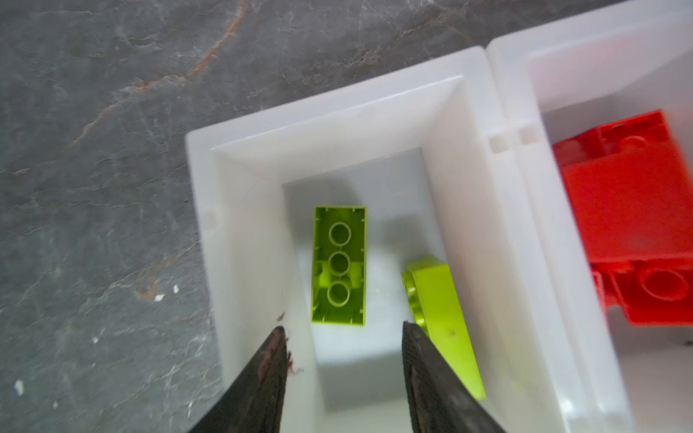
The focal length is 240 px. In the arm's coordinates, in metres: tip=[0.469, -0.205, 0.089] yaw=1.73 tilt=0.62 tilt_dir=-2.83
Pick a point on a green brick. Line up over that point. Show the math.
Green brick: pixel (339, 264)
Where the gripper would land: (352, 311)
Error right in the image ≈ -0.008 m
Error up in the image ≈ 0.026 m
Image right, in the arm's axes = (cos(yaw), sin(yaw)) = (cos(1.73), sin(1.73)) = (-0.159, 0.987)
Image up, in the arm's axes = (-sin(yaw), cos(yaw)) = (-0.987, -0.159)
Move = error right * image right + error up * image up = -0.008 * (-0.159, 0.987) + 0.026 * (-0.987, -0.159) = (-0.024, -0.012) m
Goal = tip + move = (0.469, -0.205) + (-0.024, -0.012) = (0.445, -0.217) m
Length of the move = sqrt((-0.024)^2 + (-0.012)^2) = 0.027 m
Lined up to begin with (within 0.02 m)? 0.027 >= 0.02, so no
